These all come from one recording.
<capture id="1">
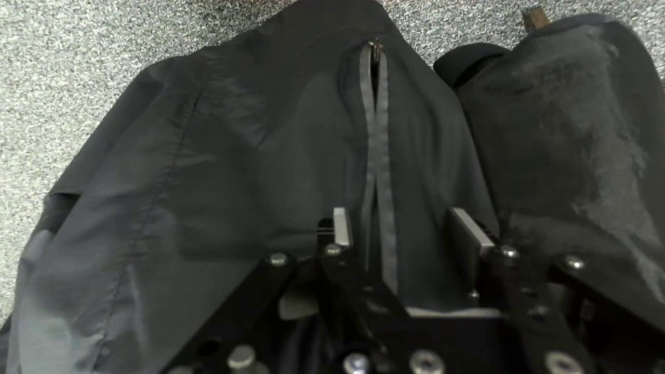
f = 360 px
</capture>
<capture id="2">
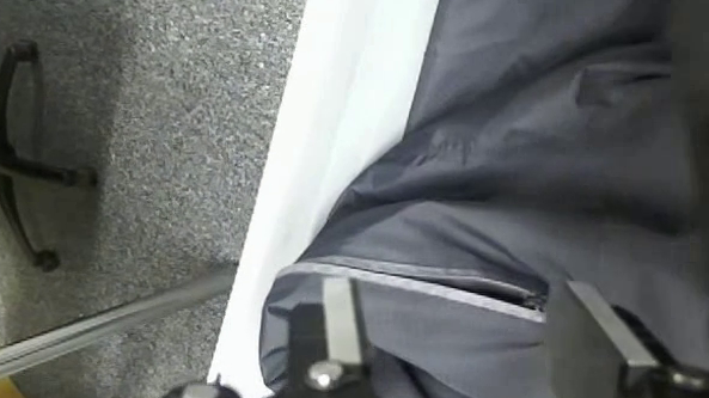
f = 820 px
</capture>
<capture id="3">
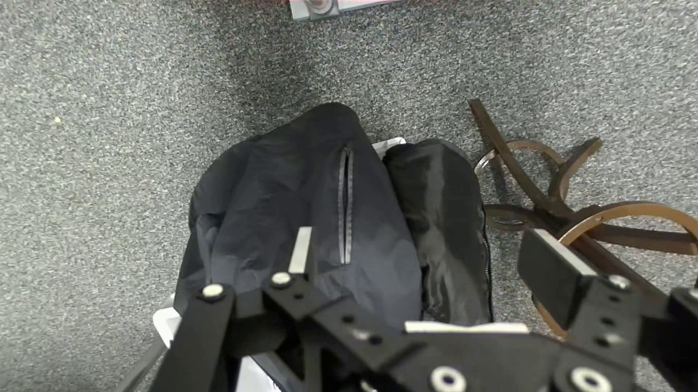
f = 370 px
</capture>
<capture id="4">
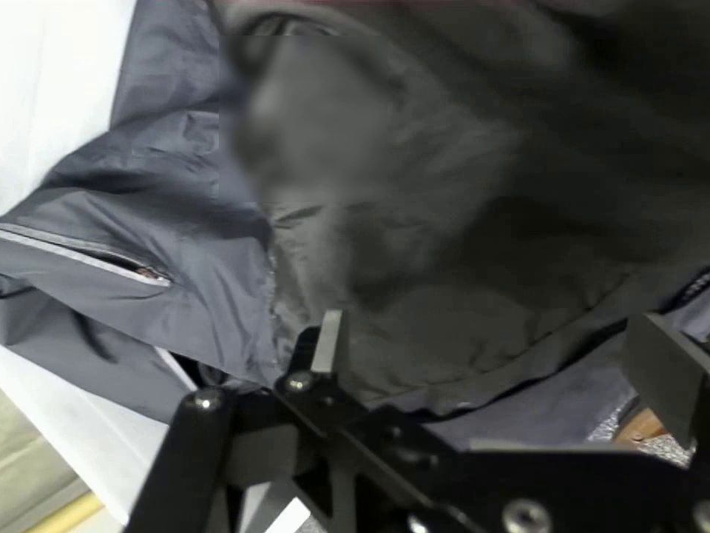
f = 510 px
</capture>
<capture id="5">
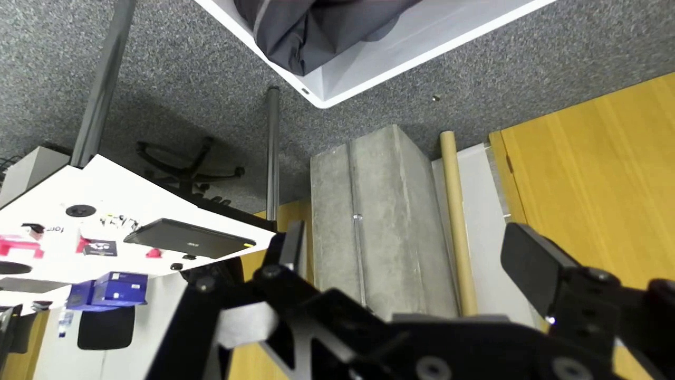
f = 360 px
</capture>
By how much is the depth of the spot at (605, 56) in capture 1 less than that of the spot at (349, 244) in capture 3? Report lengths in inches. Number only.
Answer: 9.5
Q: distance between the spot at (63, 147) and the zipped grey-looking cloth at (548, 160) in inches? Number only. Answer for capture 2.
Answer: 73.7
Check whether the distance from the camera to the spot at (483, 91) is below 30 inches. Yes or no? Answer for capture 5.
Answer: no
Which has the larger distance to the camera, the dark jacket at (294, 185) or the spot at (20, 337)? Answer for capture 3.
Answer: spot at (20, 337)
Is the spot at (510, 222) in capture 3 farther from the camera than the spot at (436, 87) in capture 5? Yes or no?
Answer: no
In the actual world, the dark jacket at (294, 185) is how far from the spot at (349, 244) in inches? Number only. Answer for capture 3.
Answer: 5.4
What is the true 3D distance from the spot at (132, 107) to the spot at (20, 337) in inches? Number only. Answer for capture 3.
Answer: 44.7
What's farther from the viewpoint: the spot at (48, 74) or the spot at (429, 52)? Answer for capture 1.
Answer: spot at (48, 74)
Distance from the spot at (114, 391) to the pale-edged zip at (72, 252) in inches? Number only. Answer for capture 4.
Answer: 5.3
